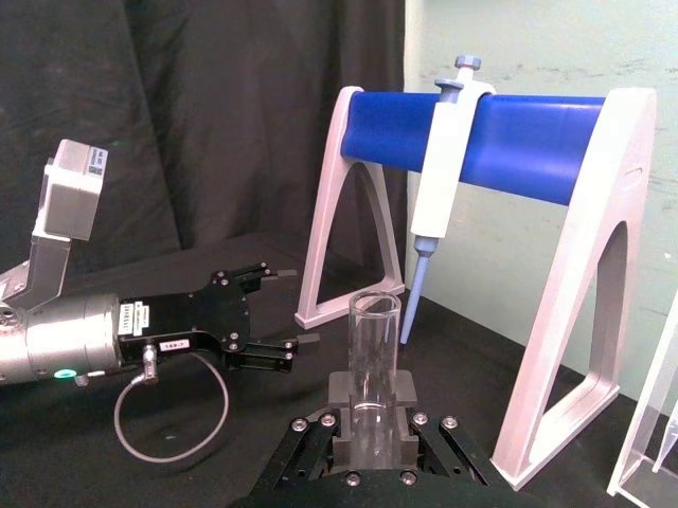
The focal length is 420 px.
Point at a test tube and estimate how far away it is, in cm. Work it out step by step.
Location: (371, 333)
Opposite edges: (350, 379), (394, 380)
Span in the image = sqrt((394 - 350)^2 + (380 - 379)^2) = 44 px
Real span ≈ 1.5 cm
Distance from the camera = focal length * real span / span in the image = 420 * 1.5 / 44 = 14.3 cm
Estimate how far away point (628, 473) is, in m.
0.308
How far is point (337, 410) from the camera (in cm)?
14.5
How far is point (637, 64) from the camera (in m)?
0.555
